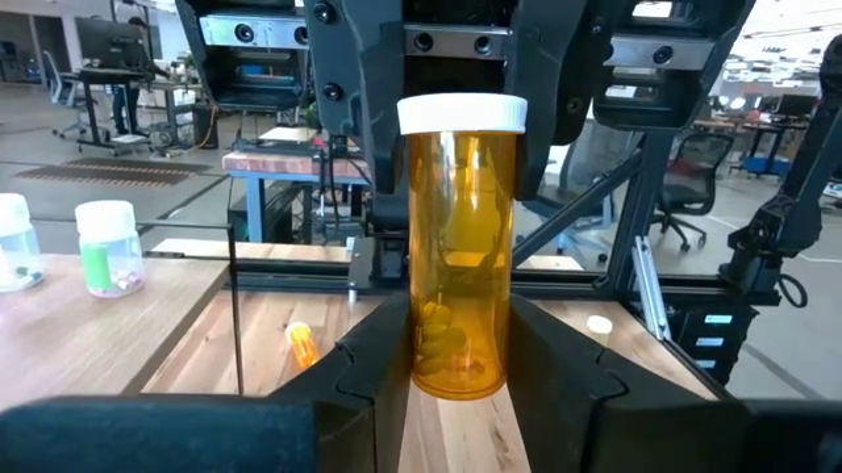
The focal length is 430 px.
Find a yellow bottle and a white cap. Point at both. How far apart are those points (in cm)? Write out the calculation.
Yellow bottle: pixel (461, 126), depth ≈ 8.7 cm
White cap: pixel (440, 112), depth ≈ 8.7 cm
Gap in the image plane ≈ 0.5 cm
Depth gap = 8.7 - 8.7 = 0.0 cm
Straight-line distance = √(gap in the image plane² + depth gap²) = √(0.5² + 0.0²) = 0.5 cm
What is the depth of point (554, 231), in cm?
62.9
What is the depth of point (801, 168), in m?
0.609
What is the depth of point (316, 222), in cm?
260.8
